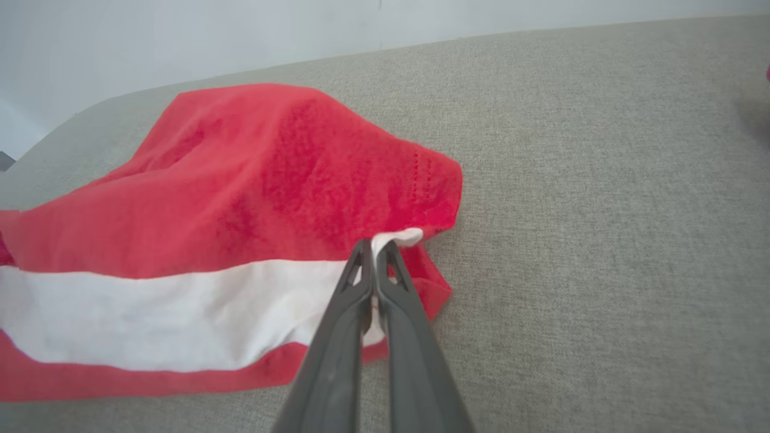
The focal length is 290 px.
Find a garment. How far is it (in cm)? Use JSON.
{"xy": [172, 266], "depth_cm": 10.8}
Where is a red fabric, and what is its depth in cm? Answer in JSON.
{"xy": [263, 178], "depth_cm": 11.0}
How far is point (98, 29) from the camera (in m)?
0.53
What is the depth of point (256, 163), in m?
0.11
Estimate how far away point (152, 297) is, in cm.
10.8
